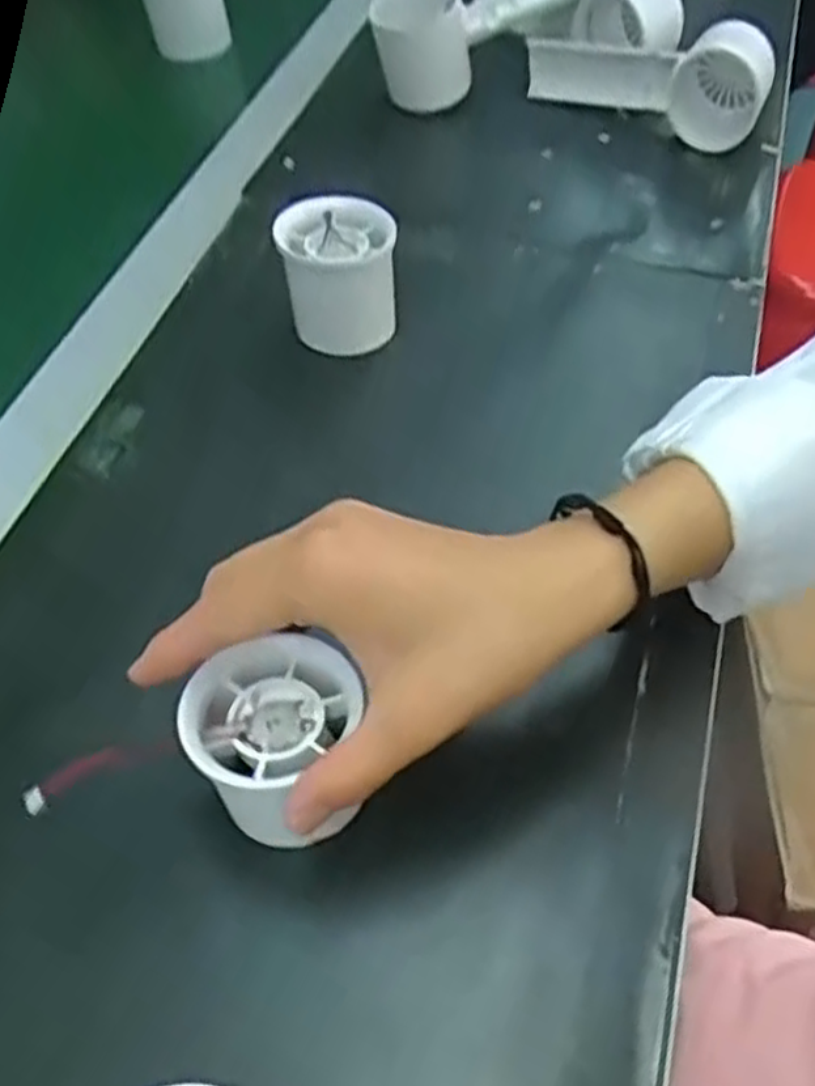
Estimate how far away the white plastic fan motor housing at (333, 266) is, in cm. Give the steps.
Edge pixels: (333, 195), (335, 357)
True size: about 8.0 cm
Size in pixels = sqrt((335 - 333)^2 + (357 - 195)^2) = 162 px
Focal length: about 950 px
Depth = focal length * true size / size in pixels = 950 * 8.0 / 162 = 46.9 cm
